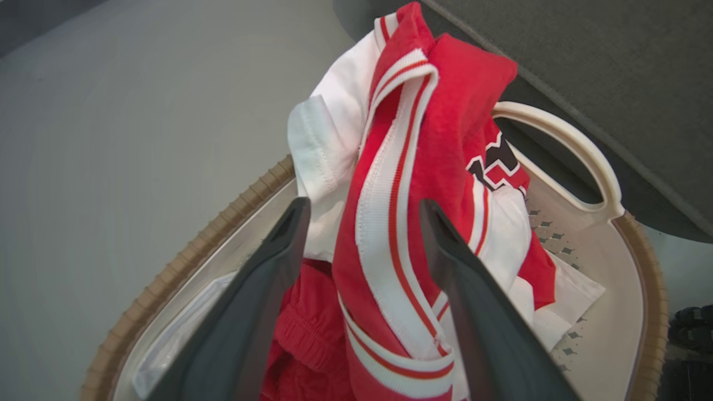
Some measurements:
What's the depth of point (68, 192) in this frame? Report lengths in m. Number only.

0.267

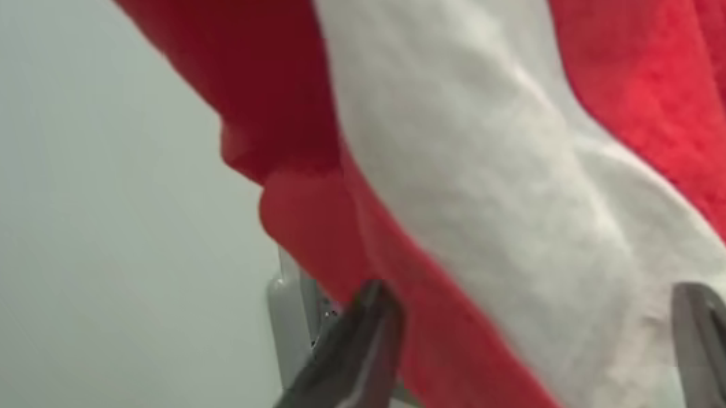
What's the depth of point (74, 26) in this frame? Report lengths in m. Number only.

0.573

